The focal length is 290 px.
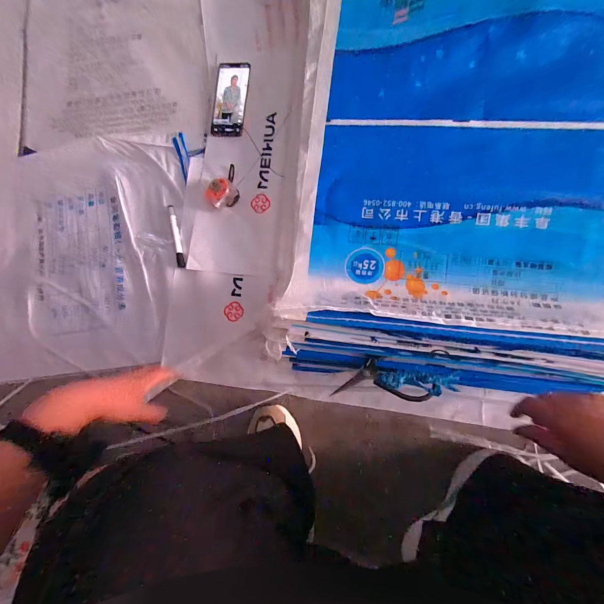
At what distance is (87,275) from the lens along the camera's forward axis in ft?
2.289

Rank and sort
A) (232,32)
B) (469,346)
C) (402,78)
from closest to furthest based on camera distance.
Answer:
1. (469,346)
2. (402,78)
3. (232,32)

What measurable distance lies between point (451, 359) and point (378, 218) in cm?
27.9

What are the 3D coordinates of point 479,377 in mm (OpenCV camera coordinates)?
(280, 119, 462)

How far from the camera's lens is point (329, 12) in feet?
1.947

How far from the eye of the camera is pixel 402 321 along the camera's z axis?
448 millimetres

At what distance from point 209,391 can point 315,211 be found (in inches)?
17.90

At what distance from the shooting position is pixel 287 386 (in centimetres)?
59.9

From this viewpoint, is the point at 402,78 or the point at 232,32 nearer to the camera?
the point at 402,78

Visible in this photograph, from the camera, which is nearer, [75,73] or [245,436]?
[245,436]

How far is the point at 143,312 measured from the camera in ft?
2.188

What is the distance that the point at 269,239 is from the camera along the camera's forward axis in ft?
2.052

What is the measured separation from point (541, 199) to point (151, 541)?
804mm

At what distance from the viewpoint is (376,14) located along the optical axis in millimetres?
577

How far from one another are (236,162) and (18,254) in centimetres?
59.6

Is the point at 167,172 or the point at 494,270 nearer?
the point at 494,270

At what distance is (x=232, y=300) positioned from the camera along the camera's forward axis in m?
0.634

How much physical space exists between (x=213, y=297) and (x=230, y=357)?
13.5 centimetres

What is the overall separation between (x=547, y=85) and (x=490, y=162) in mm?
167

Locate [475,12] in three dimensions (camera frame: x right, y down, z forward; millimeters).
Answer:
(321, -537, 543)

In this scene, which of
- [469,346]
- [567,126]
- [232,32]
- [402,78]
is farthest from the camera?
[232,32]

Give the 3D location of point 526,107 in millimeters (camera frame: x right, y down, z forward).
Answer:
(400, -347, 520)

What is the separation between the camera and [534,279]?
19.87 inches
